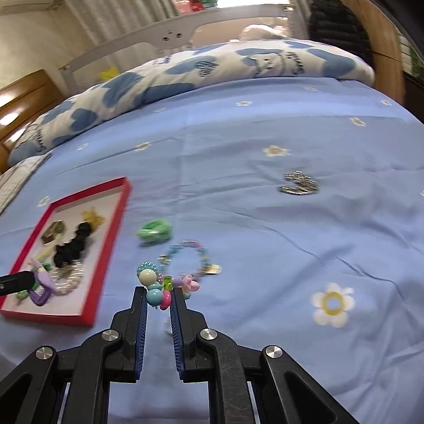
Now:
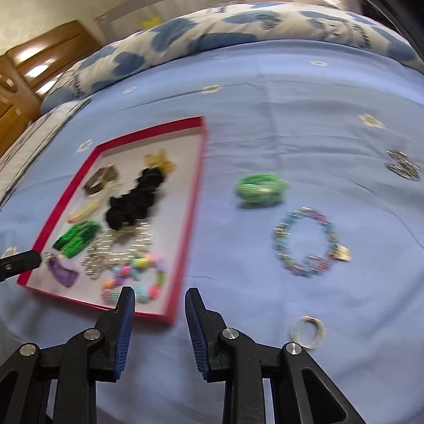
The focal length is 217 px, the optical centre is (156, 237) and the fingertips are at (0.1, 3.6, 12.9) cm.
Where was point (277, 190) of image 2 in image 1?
[163, 231]
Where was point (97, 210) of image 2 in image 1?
[49, 255]
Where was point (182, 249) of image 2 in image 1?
[95, 277]
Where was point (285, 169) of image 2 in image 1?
[179, 213]
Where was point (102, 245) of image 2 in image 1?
[51, 279]
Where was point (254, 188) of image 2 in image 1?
[146, 232]
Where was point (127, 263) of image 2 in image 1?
[66, 290]
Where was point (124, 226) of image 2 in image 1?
[65, 265]
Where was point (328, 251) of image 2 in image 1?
[199, 269]
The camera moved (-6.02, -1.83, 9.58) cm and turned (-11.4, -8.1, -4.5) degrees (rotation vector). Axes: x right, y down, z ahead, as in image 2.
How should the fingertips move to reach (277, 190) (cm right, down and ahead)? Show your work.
Same point in image 1: (163, 231)
Lens distortion: too large to triangulate
Depth ~ 17.1 cm
Right of the camera ~ 10.9 cm
Down from the camera ~ -4.3 cm
From the fingertips = (right, down, depth) - fingertips = (10.9, -4.3, 17.1) - (0.1, 3.6, 12.9) = (10.8, -7.9, 4.2) cm
Is that point where the fingertips would close? no
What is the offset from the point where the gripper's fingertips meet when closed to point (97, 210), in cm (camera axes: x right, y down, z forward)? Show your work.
Same point in image 1: (49, 255)
Lens distortion: too large to triangulate
Depth ~ 29.3 cm
Right of the camera ~ -8.1 cm
Down from the camera ~ -3.8 cm
From the fingertips = (right, down, depth) - fingertips = (-8.1, -3.8, 29.3) - (0.1, 3.6, 12.9) = (-8.2, -7.4, 16.4) cm
Is that point where the fingertips would close? no
